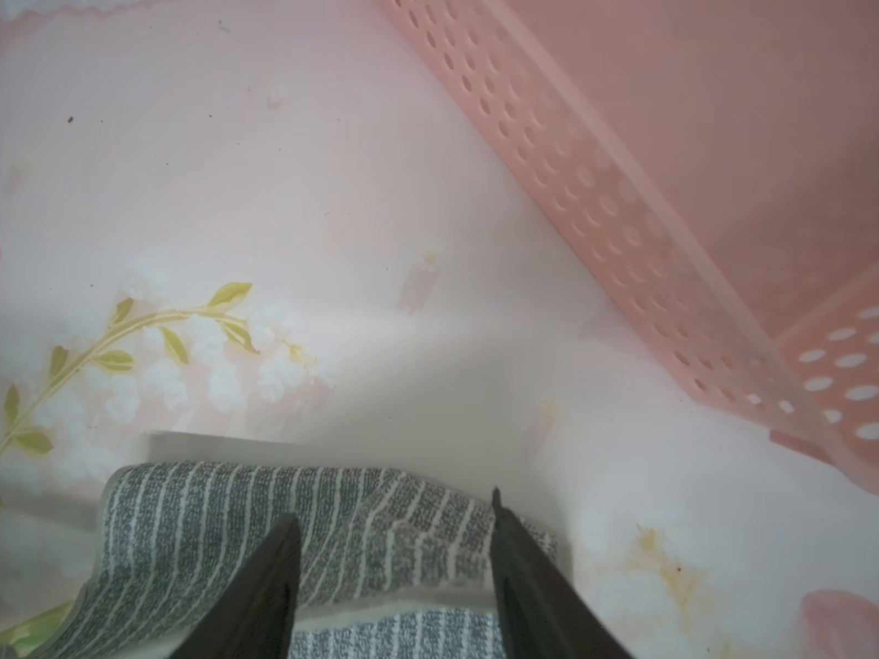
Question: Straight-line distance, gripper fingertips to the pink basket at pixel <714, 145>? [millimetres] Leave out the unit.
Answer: 238

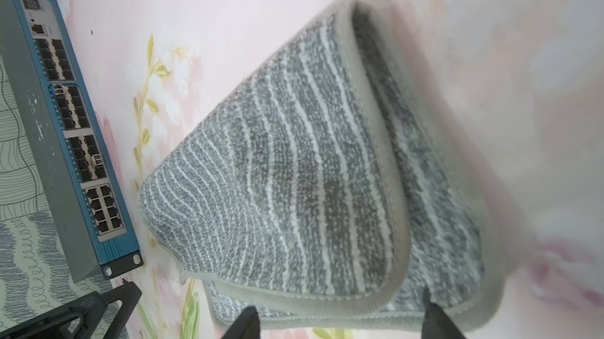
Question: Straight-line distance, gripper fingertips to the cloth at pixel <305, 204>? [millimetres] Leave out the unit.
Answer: 58

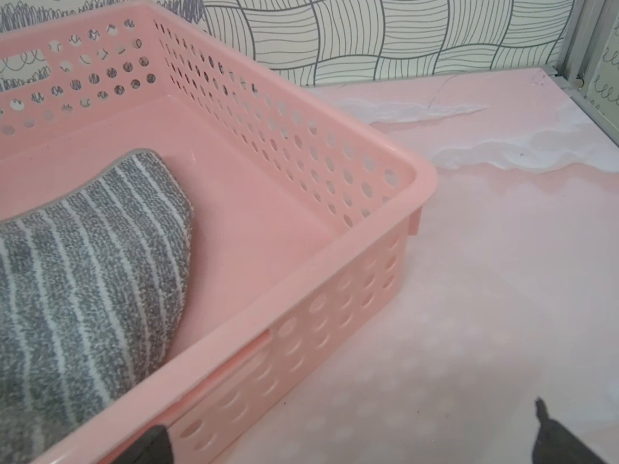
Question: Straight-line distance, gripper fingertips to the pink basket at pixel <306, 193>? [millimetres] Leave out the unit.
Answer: 180

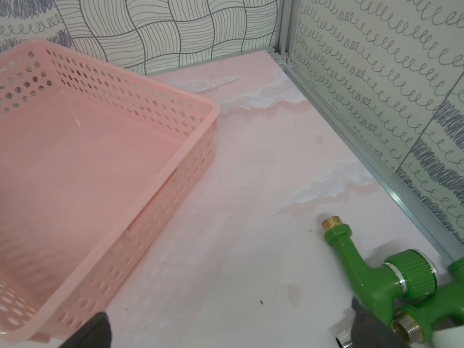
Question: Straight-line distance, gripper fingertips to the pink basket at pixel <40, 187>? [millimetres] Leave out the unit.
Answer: 341

